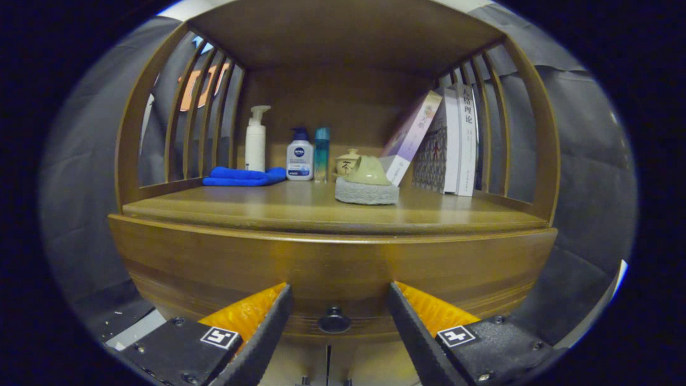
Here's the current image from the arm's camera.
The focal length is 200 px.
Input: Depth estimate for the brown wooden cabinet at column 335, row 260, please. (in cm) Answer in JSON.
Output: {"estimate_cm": 12.9}
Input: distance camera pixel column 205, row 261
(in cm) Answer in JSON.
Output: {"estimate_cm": 12.6}
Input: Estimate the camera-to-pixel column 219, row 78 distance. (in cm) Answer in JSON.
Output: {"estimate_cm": 33.3}
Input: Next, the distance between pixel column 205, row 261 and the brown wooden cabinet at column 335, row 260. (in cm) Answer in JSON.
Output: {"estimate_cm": 10.7}
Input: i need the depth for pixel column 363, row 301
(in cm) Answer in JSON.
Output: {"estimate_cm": 13.3}
